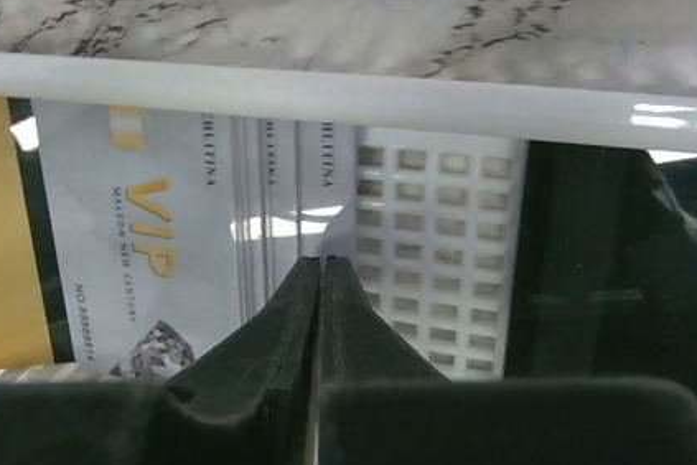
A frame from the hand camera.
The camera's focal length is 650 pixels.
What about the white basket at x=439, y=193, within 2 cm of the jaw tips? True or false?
False.

